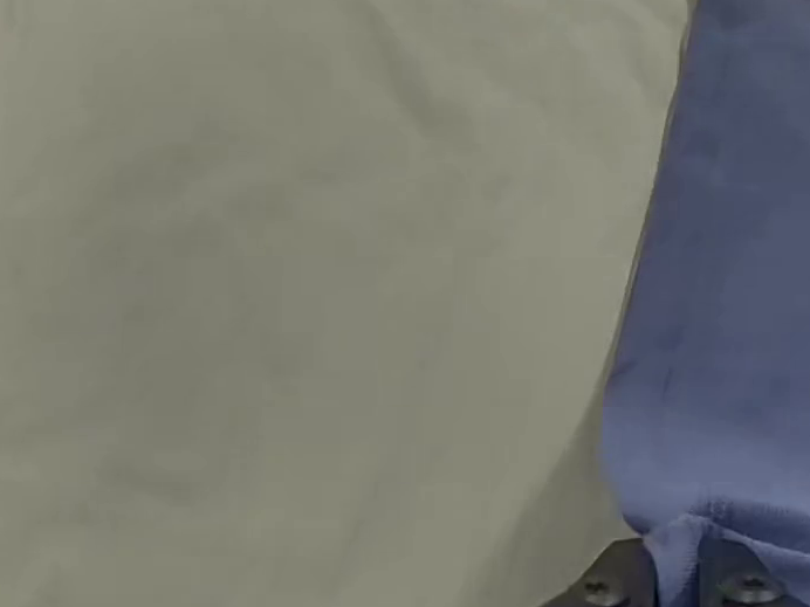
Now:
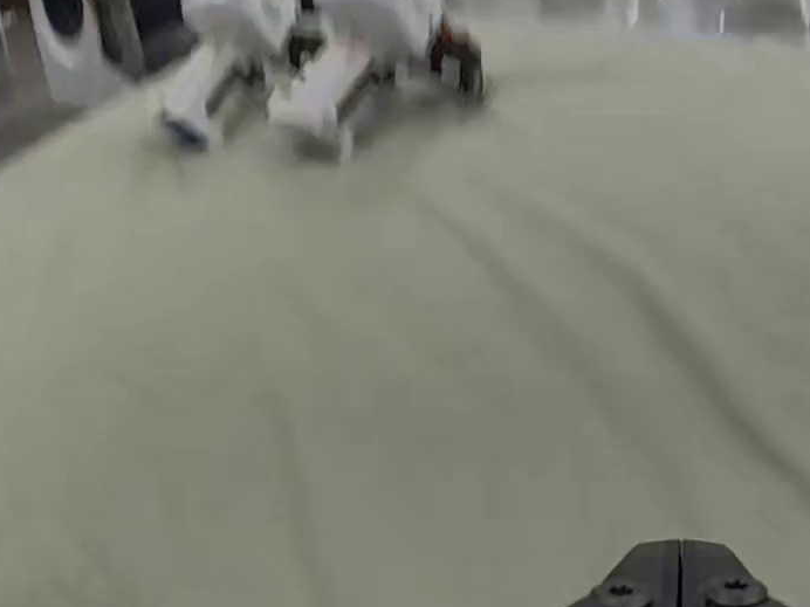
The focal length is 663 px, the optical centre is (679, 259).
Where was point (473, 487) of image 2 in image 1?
[524, 33]
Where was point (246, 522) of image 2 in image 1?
[346, 63]
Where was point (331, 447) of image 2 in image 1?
[412, 19]
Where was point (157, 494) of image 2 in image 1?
[265, 62]
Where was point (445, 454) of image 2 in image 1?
[501, 18]
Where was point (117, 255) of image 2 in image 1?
out of view
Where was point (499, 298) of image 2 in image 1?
out of view
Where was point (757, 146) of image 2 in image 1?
out of view
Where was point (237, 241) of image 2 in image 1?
out of view
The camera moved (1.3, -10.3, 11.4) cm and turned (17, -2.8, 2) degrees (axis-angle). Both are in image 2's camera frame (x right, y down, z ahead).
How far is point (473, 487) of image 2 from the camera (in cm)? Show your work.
Match in image 1: (524, 33)
Lens distortion: too large to triangulate
Estimated depth ≈ 24.1 cm
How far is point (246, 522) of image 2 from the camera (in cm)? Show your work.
Match in image 1: (346, 63)
Lens distortion: too large to triangulate
Estimated depth ≈ 21.1 cm
